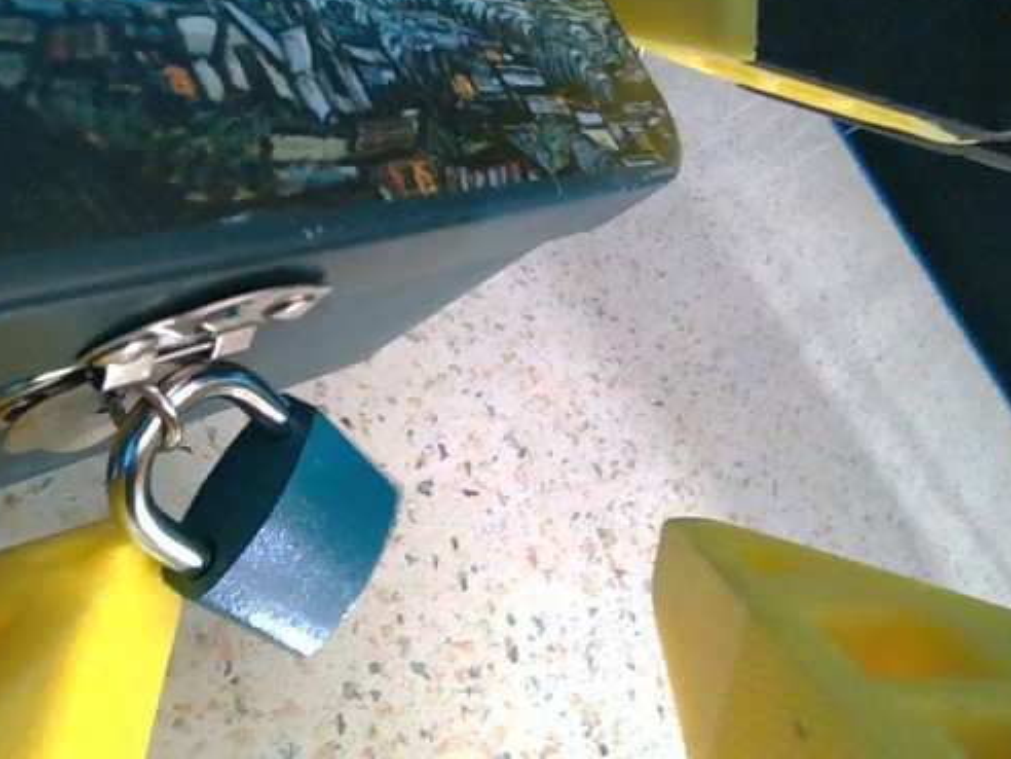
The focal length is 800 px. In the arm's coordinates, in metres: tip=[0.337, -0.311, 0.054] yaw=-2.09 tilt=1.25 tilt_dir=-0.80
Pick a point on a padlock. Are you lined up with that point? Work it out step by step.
Padlock: at (278, 541)
Where the gripper would land if it went straight down: (233, 629)
Offset right in the picture: about -0.021 m (measured in the arm's xy plane; from this camera angle, the point appears right of the landing spot)
Offset up in the picture: about -0.004 m
Picture right, in the arm's axes = (cos(yaw), sin(yaw)) = (cos(-2.09), sin(-2.09)) = (-0.496, -0.868)
Picture up, in the arm's axes = (-sin(yaw), cos(yaw)) = (0.868, -0.496)
Move = offset right * picture right + offset up * picture up = -0.021 * (-0.496, -0.868) + (-0.004) * (0.868, -0.496) = (0.007, 0.020) m
Target = tip + move = (0.337, -0.311) + (0.007, 0.020) = (0.344, -0.291) m
Length of the move = sqrt(0.007^2 + 0.020^2) = 0.021 m
Lined up (within 0.02 m)? 0.021 >= 0.02, so no
